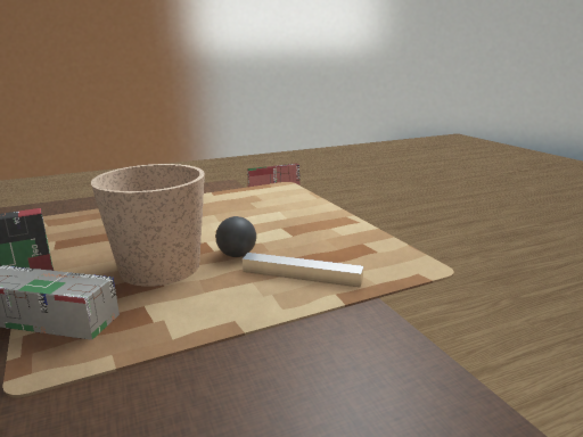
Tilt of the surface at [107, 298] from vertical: 0 degrees
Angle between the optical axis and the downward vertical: 70 degrees
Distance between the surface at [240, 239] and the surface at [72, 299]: 159mm
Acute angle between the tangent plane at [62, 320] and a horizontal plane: 90 degrees
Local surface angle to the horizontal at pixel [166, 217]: 83 degrees
